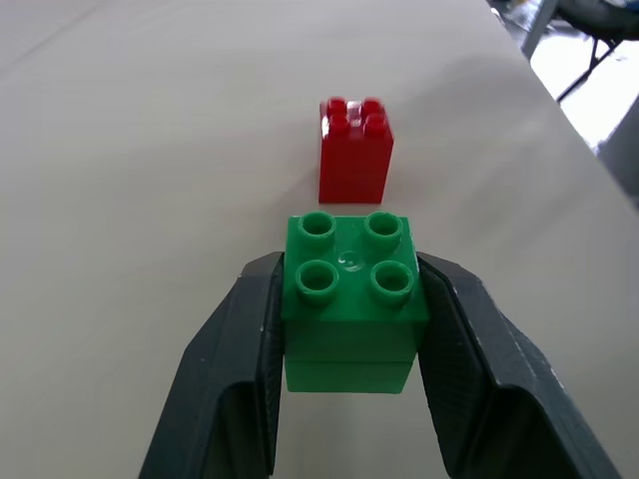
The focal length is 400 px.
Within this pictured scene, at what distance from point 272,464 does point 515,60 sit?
1.118ft

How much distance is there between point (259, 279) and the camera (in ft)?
0.251

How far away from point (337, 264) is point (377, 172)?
0.342 ft

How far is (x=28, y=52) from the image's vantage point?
1.060 feet

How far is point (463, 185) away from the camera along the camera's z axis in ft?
0.650

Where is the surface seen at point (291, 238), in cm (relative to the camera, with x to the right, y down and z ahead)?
(-0.7, -0.1, 9.2)

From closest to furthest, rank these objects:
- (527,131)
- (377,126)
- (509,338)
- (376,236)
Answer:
1. (509,338)
2. (376,236)
3. (377,126)
4. (527,131)

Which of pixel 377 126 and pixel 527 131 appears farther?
pixel 527 131

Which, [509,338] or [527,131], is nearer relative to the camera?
[509,338]

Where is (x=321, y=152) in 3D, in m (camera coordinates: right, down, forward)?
(0.001, -0.040, 0.177)

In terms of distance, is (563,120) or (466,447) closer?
(466,447)

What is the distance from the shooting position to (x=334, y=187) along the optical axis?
7.34 inches

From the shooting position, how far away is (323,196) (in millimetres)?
190

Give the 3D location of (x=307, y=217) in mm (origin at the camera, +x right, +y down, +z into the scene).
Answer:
(-3, -6, 92)

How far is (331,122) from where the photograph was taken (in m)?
0.174

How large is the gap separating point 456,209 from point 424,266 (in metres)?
0.111

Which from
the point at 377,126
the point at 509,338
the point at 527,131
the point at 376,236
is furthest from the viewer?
the point at 527,131

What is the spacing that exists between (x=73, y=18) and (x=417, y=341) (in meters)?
0.458

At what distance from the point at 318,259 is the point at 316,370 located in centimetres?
2.8

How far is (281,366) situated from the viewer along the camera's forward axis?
0.075 m

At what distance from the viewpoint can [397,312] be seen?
7.8 centimetres

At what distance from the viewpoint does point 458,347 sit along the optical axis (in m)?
0.065
